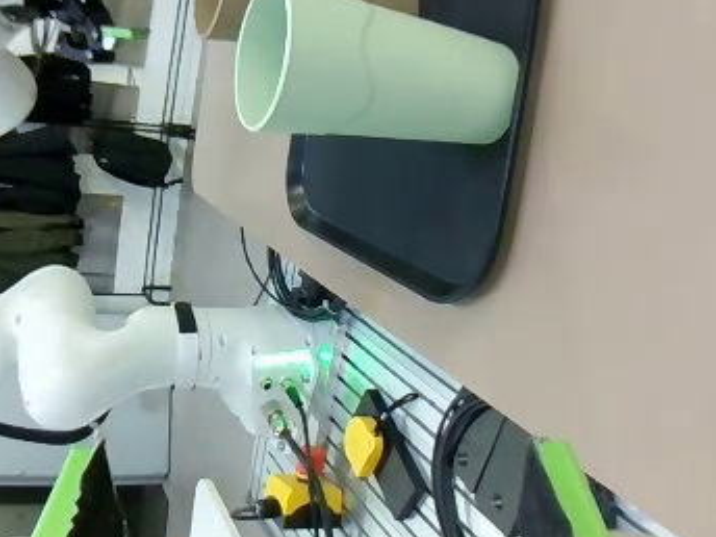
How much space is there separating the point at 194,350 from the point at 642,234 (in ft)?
2.287

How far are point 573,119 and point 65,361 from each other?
0.691 metres

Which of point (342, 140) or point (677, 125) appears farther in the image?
point (342, 140)

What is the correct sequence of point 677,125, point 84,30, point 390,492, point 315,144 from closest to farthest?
1. point 677,125
2. point 84,30
3. point 315,144
4. point 390,492

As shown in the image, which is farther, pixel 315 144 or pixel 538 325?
pixel 315 144

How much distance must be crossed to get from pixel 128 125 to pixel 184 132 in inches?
12.82

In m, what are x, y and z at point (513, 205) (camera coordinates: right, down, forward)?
(0.096, -0.039, 0.461)

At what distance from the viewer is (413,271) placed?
550mm

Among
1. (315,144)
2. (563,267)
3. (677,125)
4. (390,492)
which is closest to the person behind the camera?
(677,125)

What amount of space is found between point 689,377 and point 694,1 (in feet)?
0.599

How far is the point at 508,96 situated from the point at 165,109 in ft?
13.149

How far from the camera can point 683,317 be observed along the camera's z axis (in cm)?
34.2

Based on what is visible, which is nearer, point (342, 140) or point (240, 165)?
point (342, 140)

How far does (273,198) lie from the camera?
816 mm

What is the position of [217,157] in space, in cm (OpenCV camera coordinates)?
(-19.1, -15.2, 101.1)

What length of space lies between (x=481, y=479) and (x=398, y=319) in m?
0.210

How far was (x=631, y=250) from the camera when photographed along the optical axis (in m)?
0.373

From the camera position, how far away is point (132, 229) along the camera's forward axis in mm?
4300

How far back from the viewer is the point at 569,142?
417 millimetres

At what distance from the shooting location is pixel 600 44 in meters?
0.392

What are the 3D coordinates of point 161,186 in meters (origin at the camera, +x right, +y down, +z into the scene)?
(-1.104, -0.462, 4.143)

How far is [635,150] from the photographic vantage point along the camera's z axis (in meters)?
0.371

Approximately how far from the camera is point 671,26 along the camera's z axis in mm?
348
